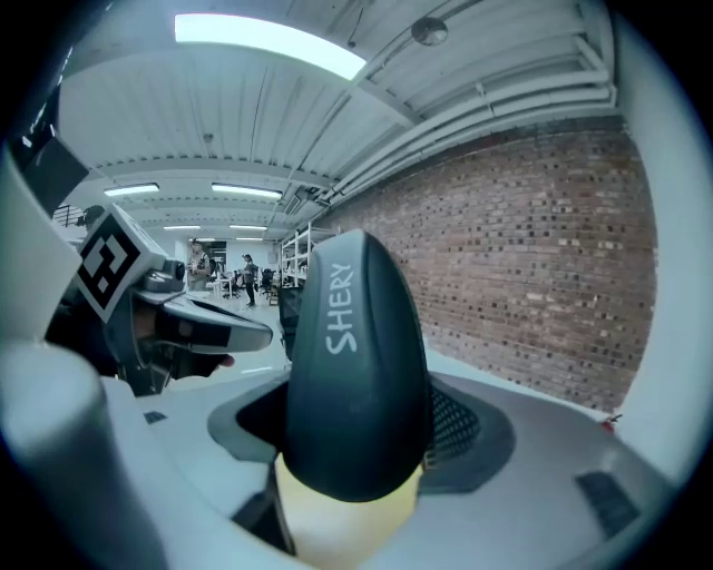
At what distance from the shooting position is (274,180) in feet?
8.50

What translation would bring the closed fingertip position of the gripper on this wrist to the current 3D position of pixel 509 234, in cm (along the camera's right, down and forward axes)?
(118.9, -47.5, 92.1)

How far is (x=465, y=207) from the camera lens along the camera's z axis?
1305mm

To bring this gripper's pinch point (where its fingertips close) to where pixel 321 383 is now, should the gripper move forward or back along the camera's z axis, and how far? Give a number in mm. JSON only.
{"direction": "back", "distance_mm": 42}

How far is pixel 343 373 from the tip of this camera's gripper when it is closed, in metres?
0.05

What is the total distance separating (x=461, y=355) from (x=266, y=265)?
544.3 cm

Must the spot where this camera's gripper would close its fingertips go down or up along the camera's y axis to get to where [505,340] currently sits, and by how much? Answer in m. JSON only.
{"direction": "down", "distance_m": 0.372}

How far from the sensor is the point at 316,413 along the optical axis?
6.2 cm

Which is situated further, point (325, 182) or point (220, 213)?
point (220, 213)

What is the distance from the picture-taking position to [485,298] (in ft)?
4.04

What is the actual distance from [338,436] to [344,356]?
3.8cm

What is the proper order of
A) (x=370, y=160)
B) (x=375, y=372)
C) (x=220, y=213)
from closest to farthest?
(x=375, y=372)
(x=370, y=160)
(x=220, y=213)

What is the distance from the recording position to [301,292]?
178.6 centimetres

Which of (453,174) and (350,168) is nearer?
(453,174)

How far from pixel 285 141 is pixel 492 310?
294.6 cm

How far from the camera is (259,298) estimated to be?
5057 mm

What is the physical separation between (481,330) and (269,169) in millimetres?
3386

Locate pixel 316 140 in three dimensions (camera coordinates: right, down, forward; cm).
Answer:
(-53.6, -187.9, 170.9)

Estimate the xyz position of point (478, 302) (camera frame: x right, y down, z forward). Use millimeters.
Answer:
(1035, 124, 1279)

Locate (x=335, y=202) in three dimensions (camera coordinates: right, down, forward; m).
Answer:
(-0.420, -1.565, 2.848)

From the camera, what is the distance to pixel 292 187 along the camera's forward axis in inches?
114.79

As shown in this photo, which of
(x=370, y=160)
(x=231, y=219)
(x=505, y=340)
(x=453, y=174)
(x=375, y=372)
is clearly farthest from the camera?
(x=231, y=219)

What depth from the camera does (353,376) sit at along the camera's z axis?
0.06m

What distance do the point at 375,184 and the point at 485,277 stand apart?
1950 millimetres

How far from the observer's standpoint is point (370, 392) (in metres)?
0.06

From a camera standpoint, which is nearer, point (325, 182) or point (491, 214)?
point (491, 214)

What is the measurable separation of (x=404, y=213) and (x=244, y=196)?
3550 mm
